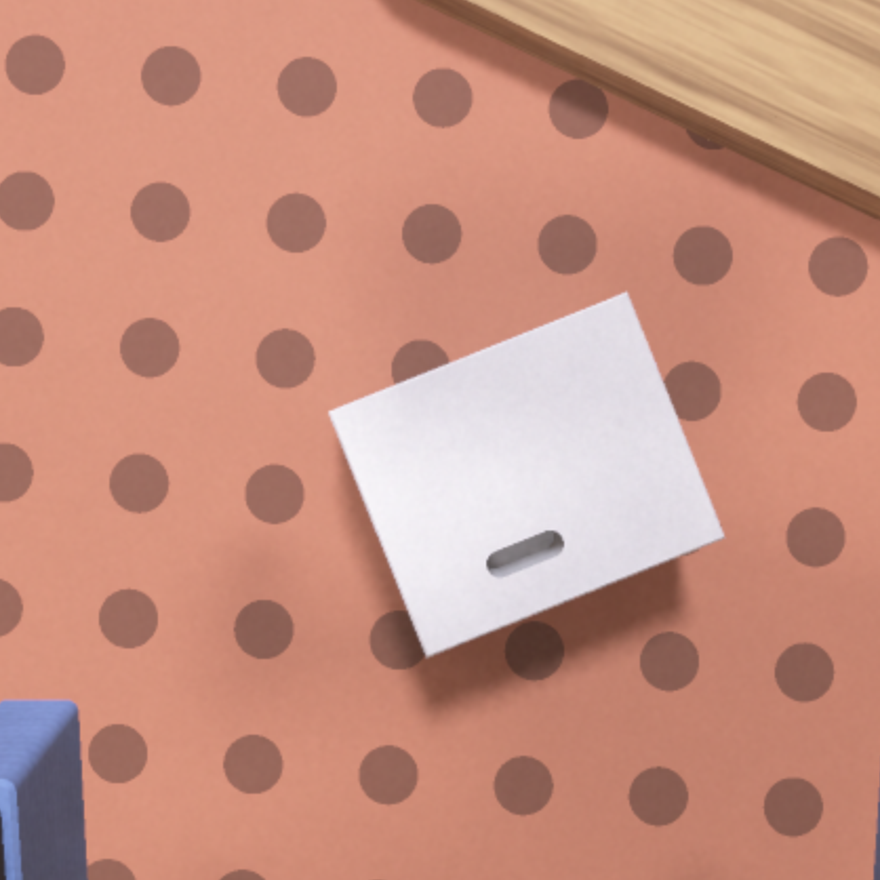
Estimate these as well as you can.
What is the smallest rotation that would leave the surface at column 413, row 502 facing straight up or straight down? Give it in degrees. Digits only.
0
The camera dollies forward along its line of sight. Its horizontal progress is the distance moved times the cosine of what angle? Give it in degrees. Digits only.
86
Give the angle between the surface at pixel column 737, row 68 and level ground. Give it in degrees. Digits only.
0
